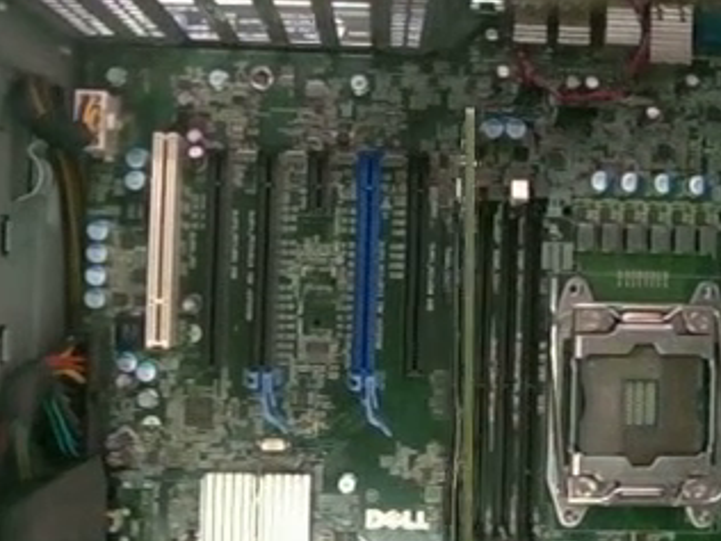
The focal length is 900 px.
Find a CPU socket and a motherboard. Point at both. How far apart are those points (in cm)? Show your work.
CPU socket: pixel (644, 437), depth ≈ 37.3 cm
Motherboard: pixel (427, 254), depth ≈ 37.3 cm
Offset across the image ≈ 11.8 cm
Depth offset = 37.3 − 37.3 = 0.0 cm
Total distance = √(offset across the image² + depth offset²) = √(11.8² + 0.0²) = 11.8 cm
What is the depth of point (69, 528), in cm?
30.5
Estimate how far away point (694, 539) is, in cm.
37.5
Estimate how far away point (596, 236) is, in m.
0.376
